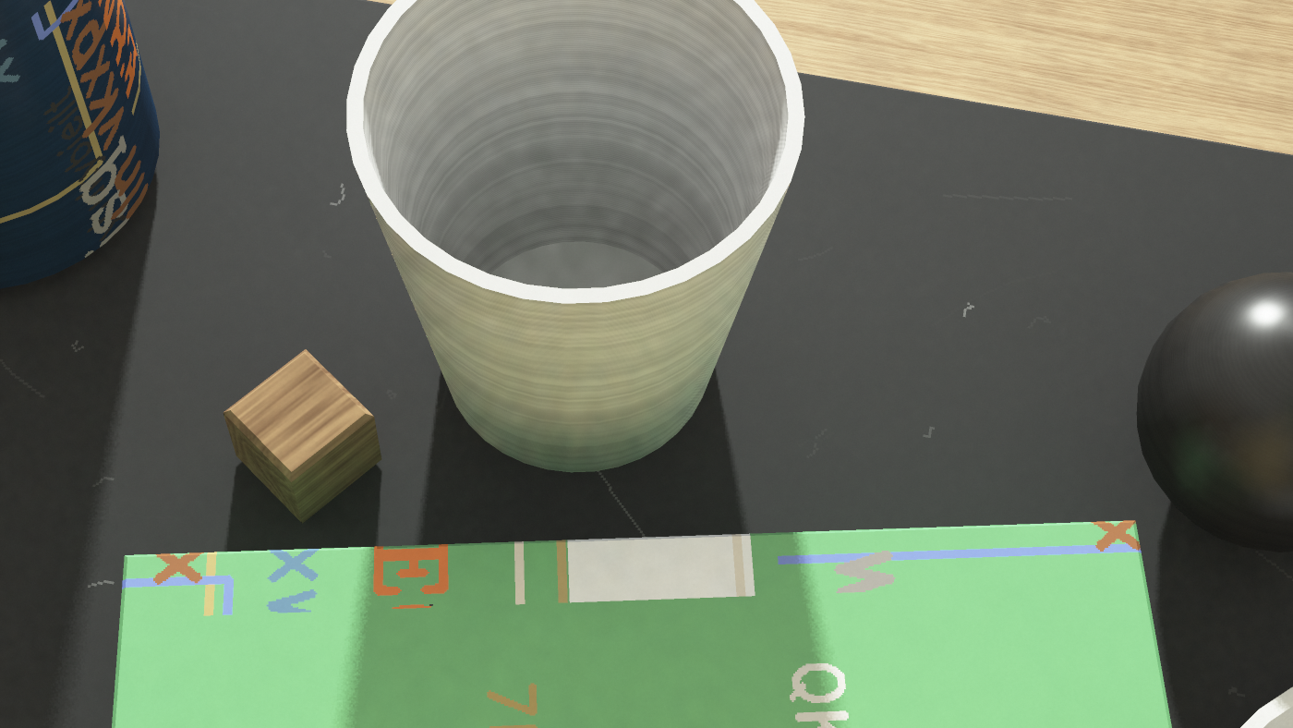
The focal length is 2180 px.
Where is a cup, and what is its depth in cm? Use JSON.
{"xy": [575, 200], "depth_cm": 47.6}
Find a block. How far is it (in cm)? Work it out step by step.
Pixel: (303, 435)
Endpoints: (262, 382), (346, 487)
Apparent size = √((346 − 262)² + (487 − 382)²) = 134 px
Real size ≈ 2.8 cm
Depth = focal length × real size / apparent size = 2180 × 2.8 / 134 = 45.6 cm
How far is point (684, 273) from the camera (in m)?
0.381
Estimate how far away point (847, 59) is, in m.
1.534
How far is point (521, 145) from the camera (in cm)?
45.8
